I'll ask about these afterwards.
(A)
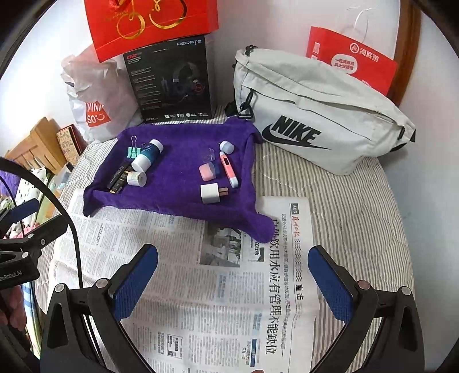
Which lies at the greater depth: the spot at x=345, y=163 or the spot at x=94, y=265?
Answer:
the spot at x=345, y=163
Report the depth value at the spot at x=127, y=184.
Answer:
328 mm
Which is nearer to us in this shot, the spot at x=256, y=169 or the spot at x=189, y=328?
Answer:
the spot at x=189, y=328
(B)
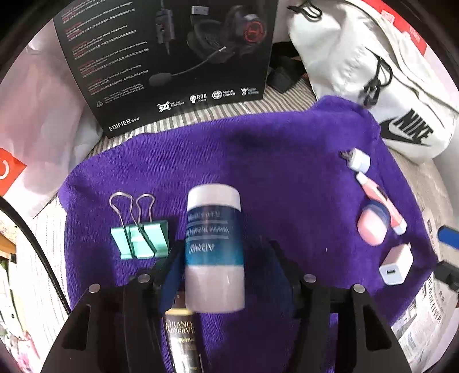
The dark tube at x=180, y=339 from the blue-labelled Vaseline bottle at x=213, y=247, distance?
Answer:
73 mm
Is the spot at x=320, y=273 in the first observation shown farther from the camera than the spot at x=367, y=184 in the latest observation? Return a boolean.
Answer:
false
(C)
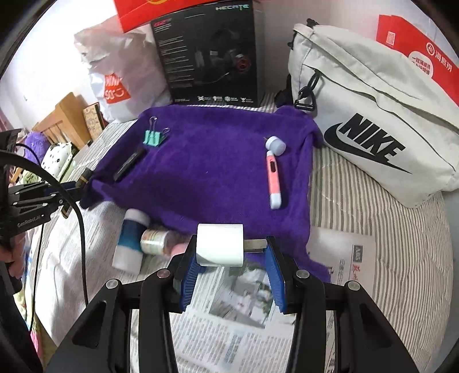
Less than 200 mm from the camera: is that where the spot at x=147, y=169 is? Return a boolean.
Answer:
false
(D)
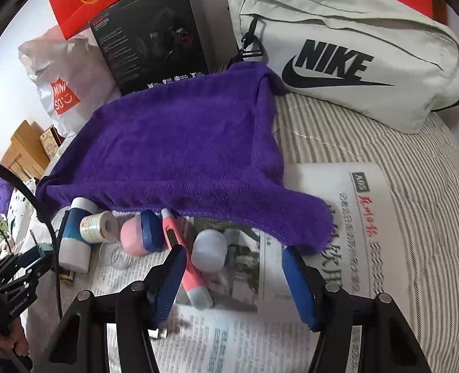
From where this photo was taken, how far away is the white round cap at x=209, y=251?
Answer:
119 mm
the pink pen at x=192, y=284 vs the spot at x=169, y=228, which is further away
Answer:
the spot at x=169, y=228
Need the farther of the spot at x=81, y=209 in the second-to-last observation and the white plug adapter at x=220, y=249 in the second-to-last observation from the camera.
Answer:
the spot at x=81, y=209 in the second-to-last observation
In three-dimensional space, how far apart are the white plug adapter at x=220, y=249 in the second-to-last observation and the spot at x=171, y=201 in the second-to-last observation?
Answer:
151 mm
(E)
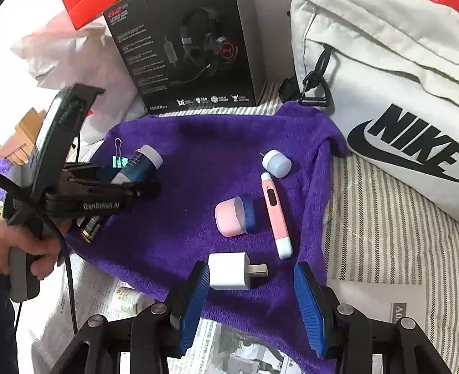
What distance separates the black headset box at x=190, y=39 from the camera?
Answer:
255 mm
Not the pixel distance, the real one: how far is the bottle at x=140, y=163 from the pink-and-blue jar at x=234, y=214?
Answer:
140 mm
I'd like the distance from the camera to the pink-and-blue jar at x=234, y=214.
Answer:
188 mm
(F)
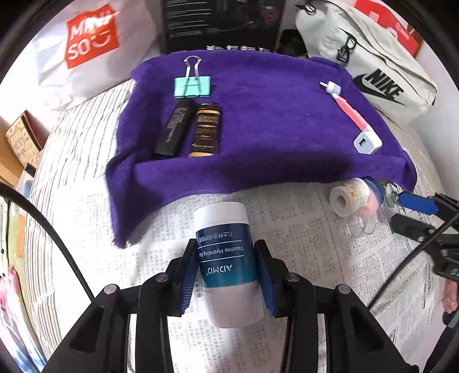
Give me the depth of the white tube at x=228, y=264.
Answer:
93 mm
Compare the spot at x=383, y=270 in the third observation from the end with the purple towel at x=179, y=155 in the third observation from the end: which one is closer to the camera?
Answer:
the spot at x=383, y=270 in the third observation from the end
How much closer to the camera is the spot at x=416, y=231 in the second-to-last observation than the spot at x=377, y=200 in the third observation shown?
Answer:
46 mm
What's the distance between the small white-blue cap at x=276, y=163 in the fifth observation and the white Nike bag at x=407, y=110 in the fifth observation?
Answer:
136 mm
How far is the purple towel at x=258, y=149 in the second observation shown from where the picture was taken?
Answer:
155 mm
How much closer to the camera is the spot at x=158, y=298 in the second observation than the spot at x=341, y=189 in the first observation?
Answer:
252 mm
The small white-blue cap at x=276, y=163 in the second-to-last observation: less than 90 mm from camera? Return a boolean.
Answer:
false
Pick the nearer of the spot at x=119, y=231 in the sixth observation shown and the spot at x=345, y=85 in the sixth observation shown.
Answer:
the spot at x=119, y=231 in the sixth observation shown
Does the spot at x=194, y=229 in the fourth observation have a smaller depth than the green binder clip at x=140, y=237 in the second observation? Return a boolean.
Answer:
false
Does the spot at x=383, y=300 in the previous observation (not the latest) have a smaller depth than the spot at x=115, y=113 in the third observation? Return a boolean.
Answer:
true
